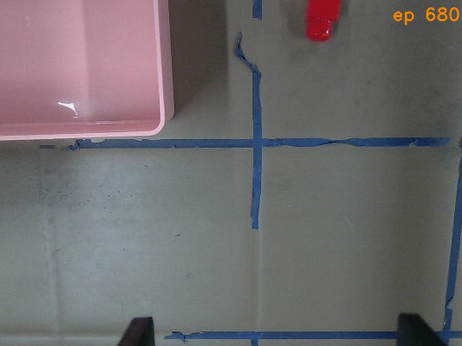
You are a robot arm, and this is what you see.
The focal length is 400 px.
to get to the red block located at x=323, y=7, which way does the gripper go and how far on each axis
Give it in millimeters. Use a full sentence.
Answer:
To land the fingertips on the red block located at x=323, y=7, translate the gripper 67 mm to the right, 203 mm up and 264 mm forward.
